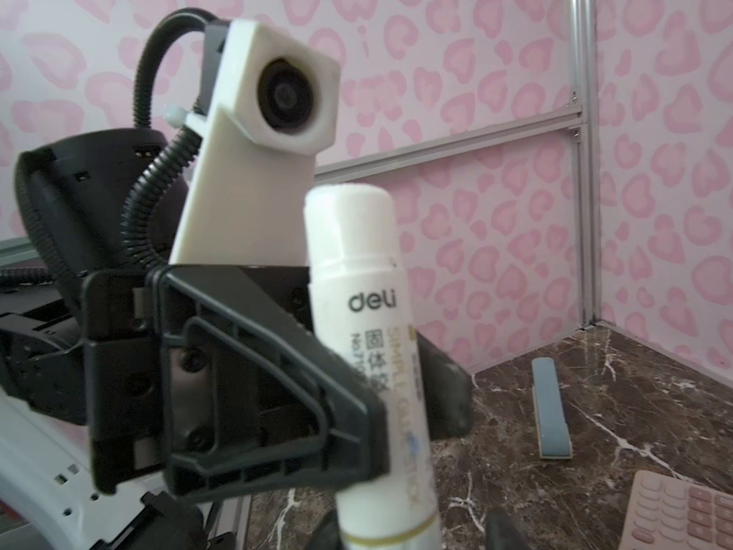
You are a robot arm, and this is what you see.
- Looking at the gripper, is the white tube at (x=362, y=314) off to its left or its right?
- left
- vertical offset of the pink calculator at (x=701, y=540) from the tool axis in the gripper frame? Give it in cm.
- down by 25.1 cm
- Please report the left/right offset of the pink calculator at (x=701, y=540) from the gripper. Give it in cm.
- right by 27.2 cm
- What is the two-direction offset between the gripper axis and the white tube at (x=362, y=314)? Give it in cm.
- left by 1.0 cm, up by 4.9 cm
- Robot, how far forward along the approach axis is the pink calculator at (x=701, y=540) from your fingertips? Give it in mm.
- 138 mm
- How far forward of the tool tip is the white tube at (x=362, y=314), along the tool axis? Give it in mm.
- 8 mm
